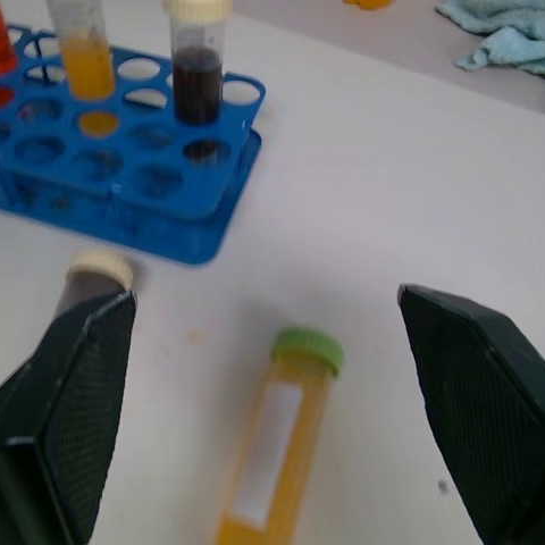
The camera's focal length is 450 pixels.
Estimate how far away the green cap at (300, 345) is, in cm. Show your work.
Physical size ~ 3.1 cm
Edges: (277, 338), (343, 358)
Apparent size = sqrt((343 - 277)**2 + (358 - 338)**2) = 69 px
Distance from the camera = focal length * physical size / apparent size = 450 * 3.1 / 69 = 20.2 cm
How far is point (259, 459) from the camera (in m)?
0.20
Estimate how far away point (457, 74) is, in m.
0.43
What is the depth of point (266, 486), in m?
0.19
